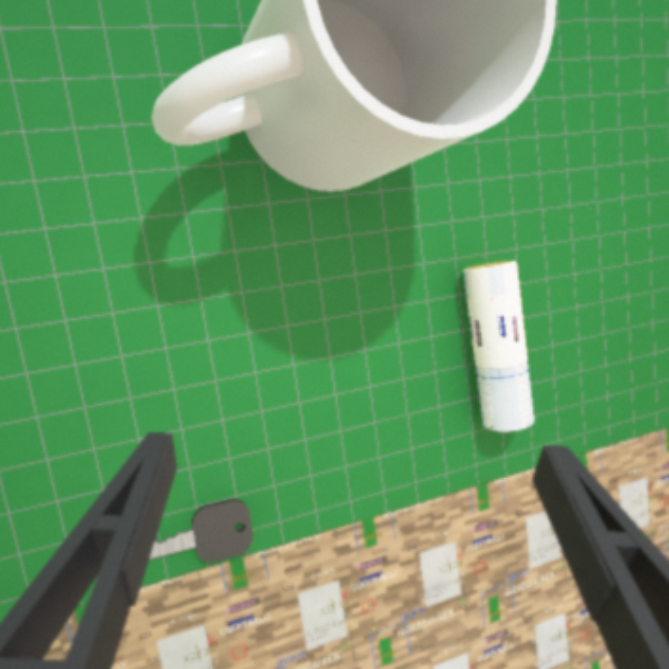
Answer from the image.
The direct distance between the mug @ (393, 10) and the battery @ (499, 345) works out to 5.2 inches.
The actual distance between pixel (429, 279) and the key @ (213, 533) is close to 5.4 inches.
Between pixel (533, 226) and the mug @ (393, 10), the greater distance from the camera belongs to pixel (533, 226).
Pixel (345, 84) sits 5.2 inches from the camera.
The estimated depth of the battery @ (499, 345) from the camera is 9.0 inches.
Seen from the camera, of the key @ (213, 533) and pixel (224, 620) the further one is pixel (224, 620).
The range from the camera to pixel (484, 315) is 9.0 inches.
